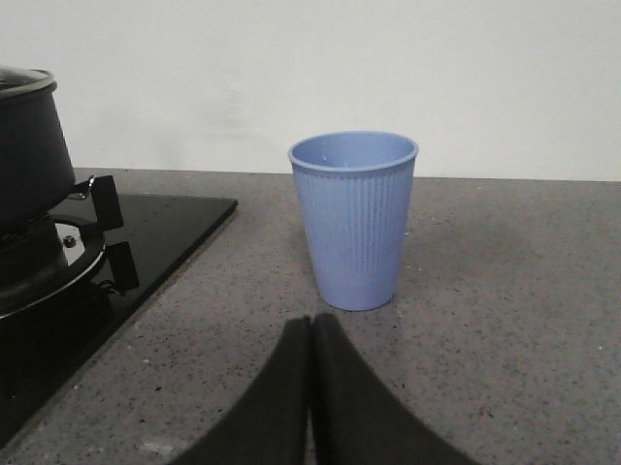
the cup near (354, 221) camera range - 28 cm
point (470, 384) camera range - 26 cm
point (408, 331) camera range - 30 cm
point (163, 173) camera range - 61 cm
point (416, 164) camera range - 54 cm
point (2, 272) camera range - 34 cm
